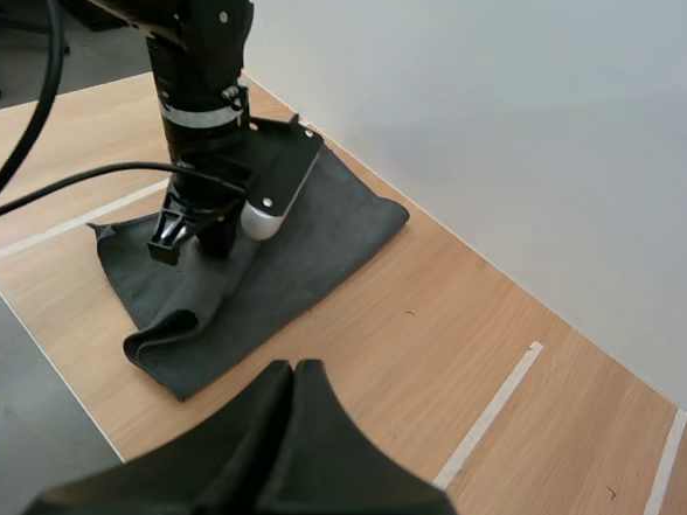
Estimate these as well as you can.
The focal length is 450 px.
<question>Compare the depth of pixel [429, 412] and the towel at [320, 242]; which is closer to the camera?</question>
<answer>pixel [429, 412]</answer>
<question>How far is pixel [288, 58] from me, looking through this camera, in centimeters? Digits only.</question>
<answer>65</answer>
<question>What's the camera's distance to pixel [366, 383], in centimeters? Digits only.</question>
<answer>44</answer>
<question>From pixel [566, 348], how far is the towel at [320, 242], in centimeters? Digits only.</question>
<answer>31</answer>
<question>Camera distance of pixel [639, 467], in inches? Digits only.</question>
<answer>18</answer>
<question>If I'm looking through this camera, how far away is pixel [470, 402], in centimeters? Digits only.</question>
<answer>45</answer>
